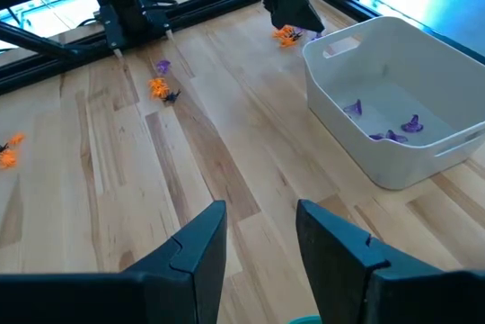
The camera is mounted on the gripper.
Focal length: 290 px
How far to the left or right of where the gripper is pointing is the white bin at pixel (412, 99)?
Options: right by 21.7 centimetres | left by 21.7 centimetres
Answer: right by 21.7 centimetres
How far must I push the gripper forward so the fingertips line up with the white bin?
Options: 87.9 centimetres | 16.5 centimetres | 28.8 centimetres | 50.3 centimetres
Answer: 28.8 centimetres
